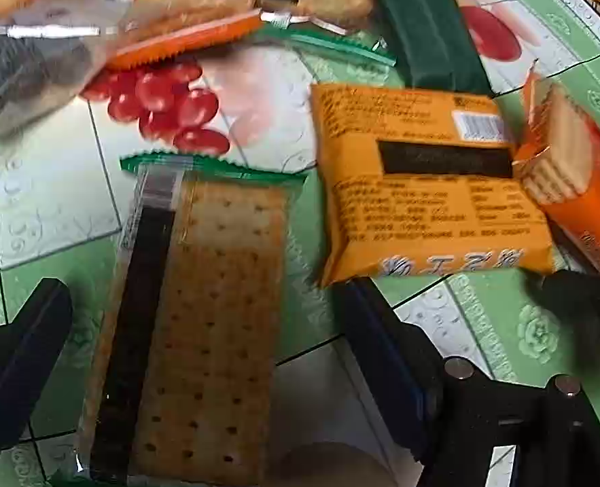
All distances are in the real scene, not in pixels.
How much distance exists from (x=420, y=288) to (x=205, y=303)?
2.87 inches

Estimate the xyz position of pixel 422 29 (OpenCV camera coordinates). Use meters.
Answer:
(0.062, -0.095, 0.172)

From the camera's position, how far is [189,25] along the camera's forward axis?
5.34 inches

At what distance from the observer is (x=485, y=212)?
0.439ft

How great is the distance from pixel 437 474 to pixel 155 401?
0.220 feet

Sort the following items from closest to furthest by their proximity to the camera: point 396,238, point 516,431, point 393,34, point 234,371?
point 516,431, point 234,371, point 396,238, point 393,34

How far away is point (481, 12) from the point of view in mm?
225

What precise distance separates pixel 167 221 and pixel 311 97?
0.260 ft

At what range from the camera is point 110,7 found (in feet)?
0.459

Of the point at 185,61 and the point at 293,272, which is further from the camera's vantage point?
the point at 185,61

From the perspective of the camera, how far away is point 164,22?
13.6 cm

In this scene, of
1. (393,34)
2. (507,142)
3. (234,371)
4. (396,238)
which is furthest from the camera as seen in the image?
(393,34)

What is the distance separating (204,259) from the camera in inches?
4.35

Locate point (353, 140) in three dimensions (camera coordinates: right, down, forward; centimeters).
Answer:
(1.8, -3.3, 13.6)

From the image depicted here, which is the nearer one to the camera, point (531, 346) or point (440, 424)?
point (440, 424)

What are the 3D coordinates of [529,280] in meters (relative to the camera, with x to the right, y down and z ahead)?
(0.092, 0.018, 0.148)

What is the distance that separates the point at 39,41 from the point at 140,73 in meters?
0.048

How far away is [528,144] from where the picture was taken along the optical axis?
0.135 m

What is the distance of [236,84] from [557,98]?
0.444ft

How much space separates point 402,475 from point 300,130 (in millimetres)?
127

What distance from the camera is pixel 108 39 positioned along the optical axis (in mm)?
135

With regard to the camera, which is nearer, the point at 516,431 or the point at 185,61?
the point at 516,431

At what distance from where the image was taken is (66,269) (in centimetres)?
11.9
